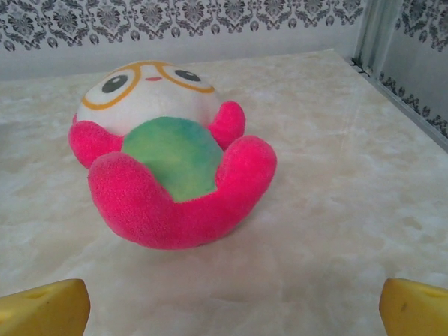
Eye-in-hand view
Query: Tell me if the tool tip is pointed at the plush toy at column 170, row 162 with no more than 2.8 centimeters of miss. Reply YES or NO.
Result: NO
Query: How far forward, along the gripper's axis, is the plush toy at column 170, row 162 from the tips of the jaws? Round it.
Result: Something like 4 inches.
